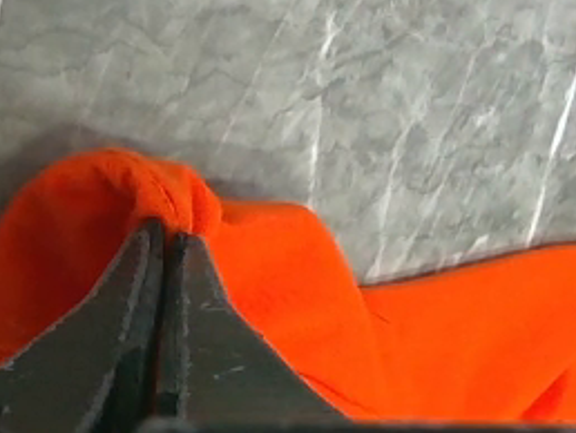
Let me know the depth of point x=27, y=94. Answer in cm.
15 centimetres.
From the camera, how far is point x=302, y=291, in cm?
Roughly 20 centimetres.
Depth of point x=512, y=88 from the viewer, in cm?
It's 27 centimetres away.
Estimate the distance from the camera to point x=190, y=68. Answer in cm.
Roughly 18 centimetres.
